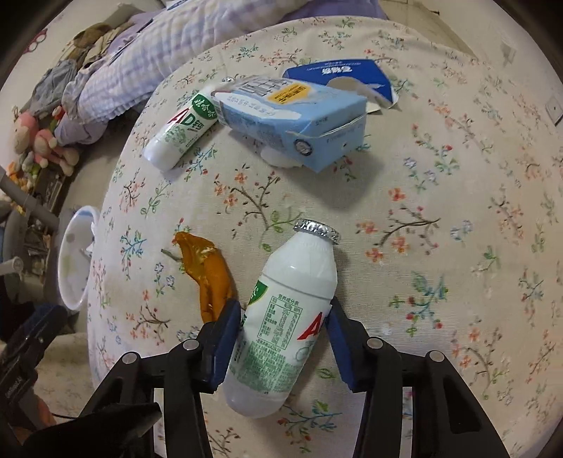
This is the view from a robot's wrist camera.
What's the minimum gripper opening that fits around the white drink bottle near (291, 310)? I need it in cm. 3.9 cm
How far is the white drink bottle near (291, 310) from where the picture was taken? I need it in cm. 9.8 cm
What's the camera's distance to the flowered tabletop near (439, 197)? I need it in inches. 4.8 in
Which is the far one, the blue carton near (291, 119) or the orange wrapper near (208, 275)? The orange wrapper
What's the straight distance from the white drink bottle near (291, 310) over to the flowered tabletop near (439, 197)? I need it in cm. 12.8 cm
